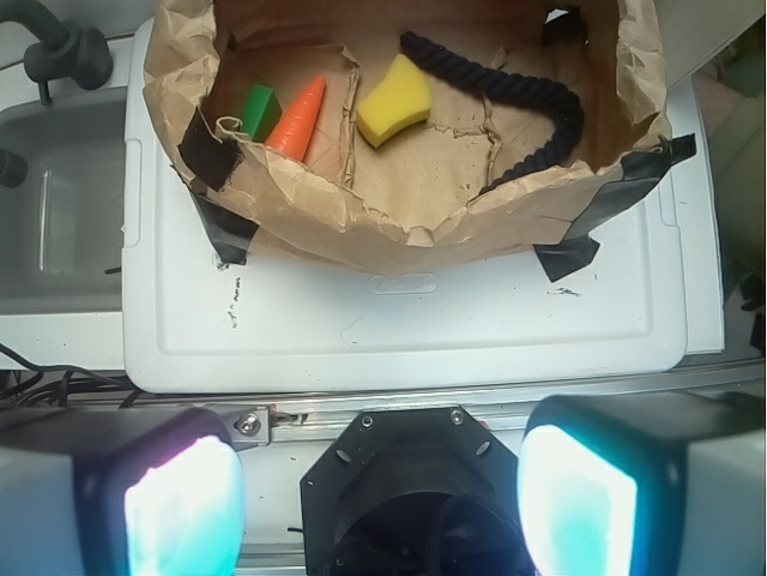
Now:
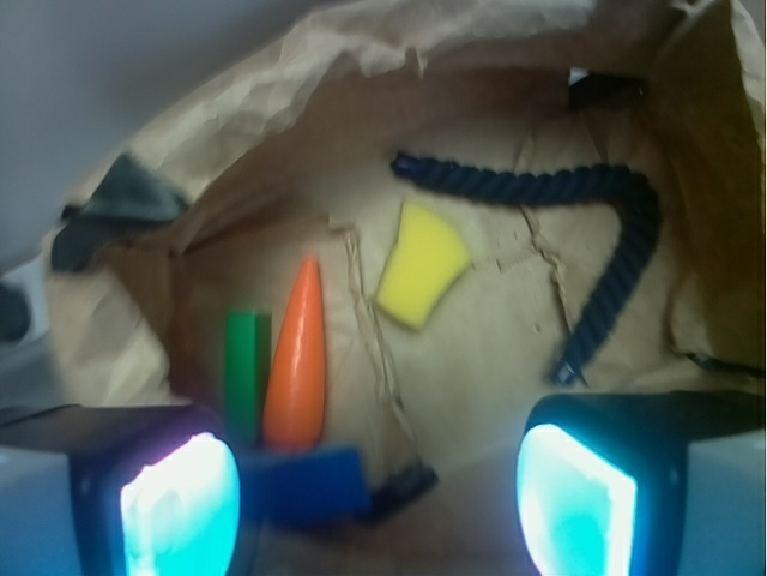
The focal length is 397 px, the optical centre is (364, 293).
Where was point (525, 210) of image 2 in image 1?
[485, 101]
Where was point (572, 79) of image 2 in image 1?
[547, 20]
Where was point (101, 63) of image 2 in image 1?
out of view
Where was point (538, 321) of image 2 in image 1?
[469, 180]
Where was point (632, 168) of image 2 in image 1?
[570, 89]
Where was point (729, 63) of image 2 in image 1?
out of view
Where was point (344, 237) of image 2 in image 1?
[350, 71]
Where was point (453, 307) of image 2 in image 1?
[410, 149]
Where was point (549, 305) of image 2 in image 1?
[481, 172]
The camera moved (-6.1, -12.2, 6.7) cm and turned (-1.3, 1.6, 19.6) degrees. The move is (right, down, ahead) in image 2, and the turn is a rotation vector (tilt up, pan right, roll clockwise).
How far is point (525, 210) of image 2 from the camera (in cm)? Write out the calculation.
In image 1: (485, 101)
Lens distortion: small
With the camera's turn undone = (485, 101) rotated by (1.3, -1.6, -19.6) degrees = (401, 63)
Parallax in y = 63 - 210 = -147 px
Pixels from centre = 63 - 293 = -230 px
Depth = (focal length * move down - pixels from centre * move ahead) / parallax = (397 * (-12.2) - (-230) * 6.7) / (-147) = (-4843.4 - (-1541)) / (-147) = -3302.4 / (-147) = 22.5 cm
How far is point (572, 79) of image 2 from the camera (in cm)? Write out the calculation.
In image 1: (547, 20)
Lens distortion: too large to triangulate
Estimated depth ~ 20.4 cm
